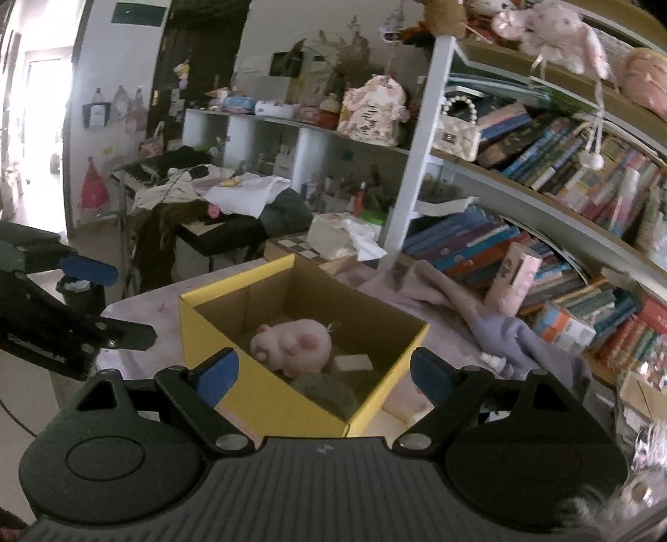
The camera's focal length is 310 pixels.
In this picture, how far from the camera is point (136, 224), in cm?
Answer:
Depth: 85.6cm.
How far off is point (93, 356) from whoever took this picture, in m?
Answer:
About 0.124m.
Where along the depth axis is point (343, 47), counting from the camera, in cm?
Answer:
About 76.8cm.
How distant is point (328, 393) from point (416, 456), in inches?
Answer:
Close to 12.7in.
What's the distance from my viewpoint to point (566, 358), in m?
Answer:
Somewhere near 0.502m.
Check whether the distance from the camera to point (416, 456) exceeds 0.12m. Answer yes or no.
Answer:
No.
